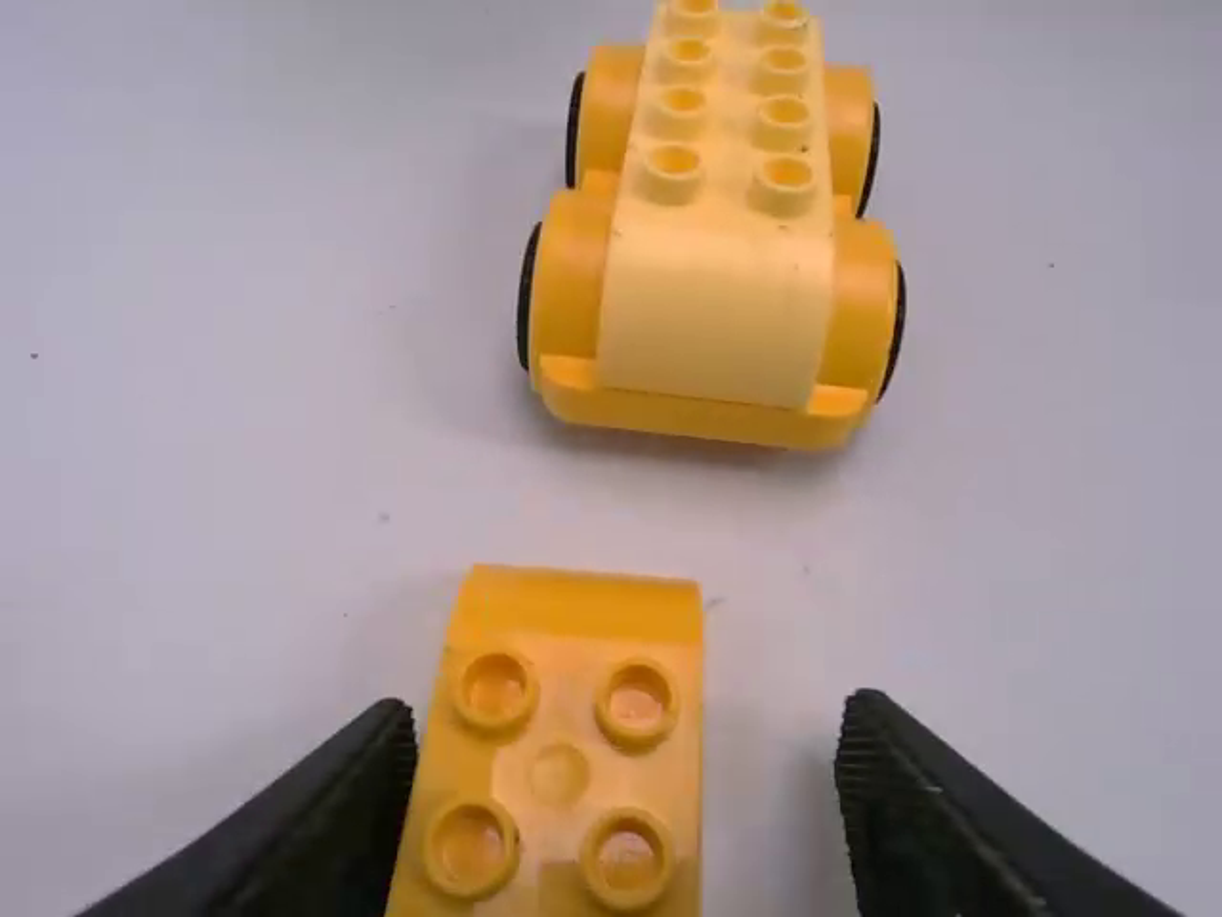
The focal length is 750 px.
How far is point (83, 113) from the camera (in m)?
0.18
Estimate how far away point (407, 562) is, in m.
0.12
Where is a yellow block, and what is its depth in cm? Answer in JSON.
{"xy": [554, 807], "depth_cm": 7.8}
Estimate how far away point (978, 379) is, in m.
0.14
